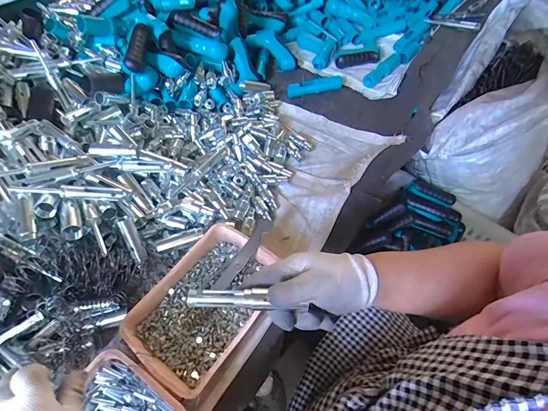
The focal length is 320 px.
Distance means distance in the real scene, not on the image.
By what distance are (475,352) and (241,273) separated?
304 mm

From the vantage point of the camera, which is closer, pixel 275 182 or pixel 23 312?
pixel 23 312

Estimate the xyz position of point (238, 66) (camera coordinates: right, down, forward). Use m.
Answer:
(-0.083, -0.321, 0.745)

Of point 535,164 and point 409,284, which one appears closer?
point 409,284

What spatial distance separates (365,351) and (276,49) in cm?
69.9

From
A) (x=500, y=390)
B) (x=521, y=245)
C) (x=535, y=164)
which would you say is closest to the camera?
(x=500, y=390)

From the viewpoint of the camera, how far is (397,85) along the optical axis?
0.707 metres

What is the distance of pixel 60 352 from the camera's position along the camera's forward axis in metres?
0.406

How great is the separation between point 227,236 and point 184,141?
225 mm

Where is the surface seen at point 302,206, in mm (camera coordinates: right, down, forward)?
(48, 2, 546)

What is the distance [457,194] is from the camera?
830 millimetres

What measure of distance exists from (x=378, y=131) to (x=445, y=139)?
14.2 centimetres

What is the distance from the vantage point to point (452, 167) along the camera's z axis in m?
0.771

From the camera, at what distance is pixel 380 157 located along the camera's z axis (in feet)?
1.890

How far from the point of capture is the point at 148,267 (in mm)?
481

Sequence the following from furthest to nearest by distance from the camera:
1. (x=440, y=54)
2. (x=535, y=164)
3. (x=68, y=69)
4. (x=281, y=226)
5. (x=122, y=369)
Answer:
(x=535, y=164), (x=440, y=54), (x=68, y=69), (x=281, y=226), (x=122, y=369)

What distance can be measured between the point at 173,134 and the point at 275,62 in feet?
1.176

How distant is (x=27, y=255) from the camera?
42.0cm

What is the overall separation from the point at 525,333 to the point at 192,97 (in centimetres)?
69.9

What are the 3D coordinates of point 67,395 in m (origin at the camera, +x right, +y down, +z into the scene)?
(-0.194, 0.179, 0.303)

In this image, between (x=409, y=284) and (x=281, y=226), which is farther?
(x=281, y=226)

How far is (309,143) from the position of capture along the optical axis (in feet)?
2.092

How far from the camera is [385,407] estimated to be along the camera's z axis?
0.298 meters
